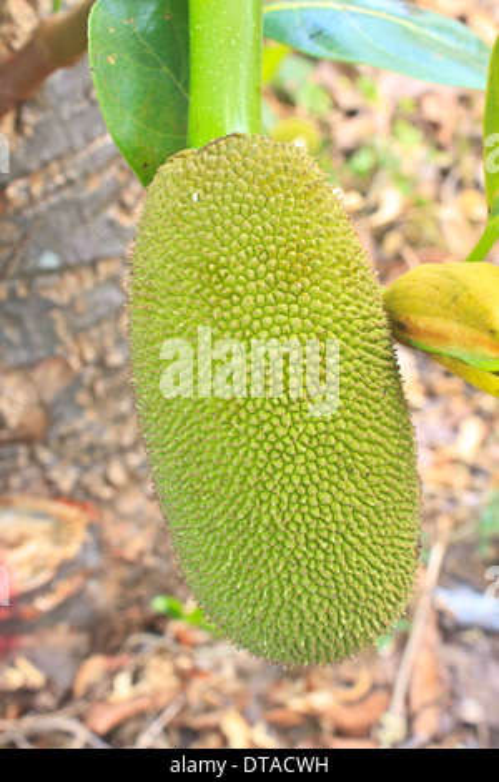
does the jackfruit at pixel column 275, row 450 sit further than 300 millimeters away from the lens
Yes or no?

yes

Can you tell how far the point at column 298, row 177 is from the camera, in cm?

49.8 centimeters

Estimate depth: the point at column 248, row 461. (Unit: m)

0.478 meters

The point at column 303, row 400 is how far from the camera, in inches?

18.8 inches

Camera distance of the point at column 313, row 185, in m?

0.499 meters

